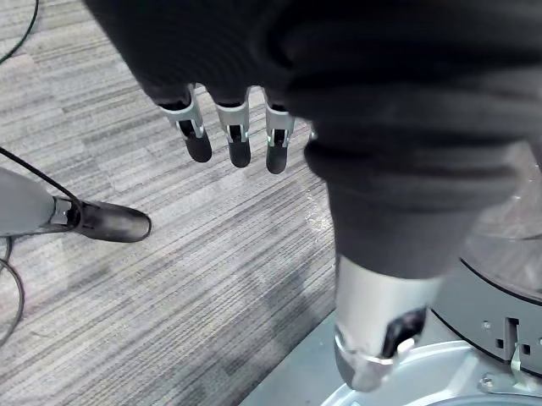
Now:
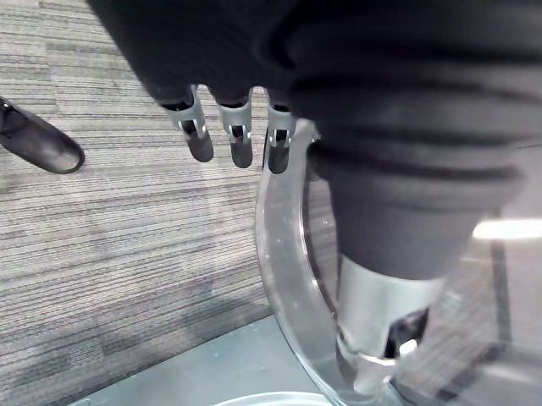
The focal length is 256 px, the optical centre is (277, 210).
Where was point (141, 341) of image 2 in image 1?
[253, 353]
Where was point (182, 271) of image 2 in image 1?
[261, 283]
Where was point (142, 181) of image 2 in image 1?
[201, 221]
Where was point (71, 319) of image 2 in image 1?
[193, 355]
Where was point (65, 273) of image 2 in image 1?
[174, 319]
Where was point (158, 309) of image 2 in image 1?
[256, 323]
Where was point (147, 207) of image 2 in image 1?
[214, 241]
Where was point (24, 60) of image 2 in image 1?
[73, 161]
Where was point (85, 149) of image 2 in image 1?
[148, 213]
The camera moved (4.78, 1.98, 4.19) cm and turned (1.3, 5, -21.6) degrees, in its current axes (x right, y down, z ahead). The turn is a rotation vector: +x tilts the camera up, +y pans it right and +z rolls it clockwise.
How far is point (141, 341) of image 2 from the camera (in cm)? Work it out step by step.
Match in image 1: (253, 353)
Lens distortion: small
Without the rotation = (253, 353) rotated by (-1.3, -5, 21.6) degrees = (176, 340)
Parallax in x = 176 - 141 = 35 px
Pixels from centre = 176 - 277 = -101 px
Depth = (focal length * move right - pixels from centre * move ahead) / parallax = (256 * 4.78 - (-101) * 4.19) / 35 = (1223.68 - (-423.19)) / 35 = 1646.87 / 35 = 47.1 cm
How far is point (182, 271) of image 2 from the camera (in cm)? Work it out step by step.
Match in image 1: (261, 283)
Lens distortion: small
Without the rotation = (261, 283) rotated by (-1.3, -5, 21.6) degrees = (211, 275)
Parallax in x = 211 - 182 = 29 px
Pixels from centre = 211 - 277 = -66 px
Depth = (focal length * move right - pixels from centre * move ahead) / parallax = (256 * 4.78 - (-66) * 4.19) / 29 = (1223.68 - (-276.54)) / 29 = 1500.22 / 29 = 51.7 cm
